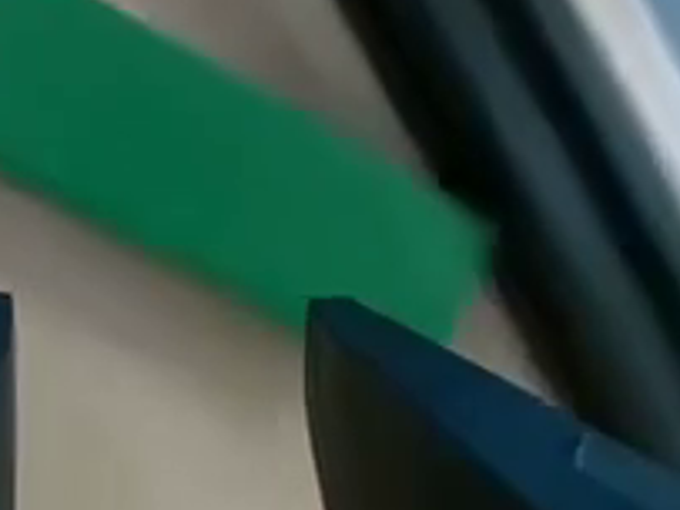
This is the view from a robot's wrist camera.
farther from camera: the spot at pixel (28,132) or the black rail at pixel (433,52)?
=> It would be the black rail at pixel (433,52).
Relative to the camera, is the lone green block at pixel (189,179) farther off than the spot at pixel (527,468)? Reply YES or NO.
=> YES
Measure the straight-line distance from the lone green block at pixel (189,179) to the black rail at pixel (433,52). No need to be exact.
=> Just about 40 millimetres.
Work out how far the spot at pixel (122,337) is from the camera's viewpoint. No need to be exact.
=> The spot at pixel (122,337) sits about 139 millimetres away.
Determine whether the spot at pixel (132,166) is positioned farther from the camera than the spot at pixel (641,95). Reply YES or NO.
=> NO
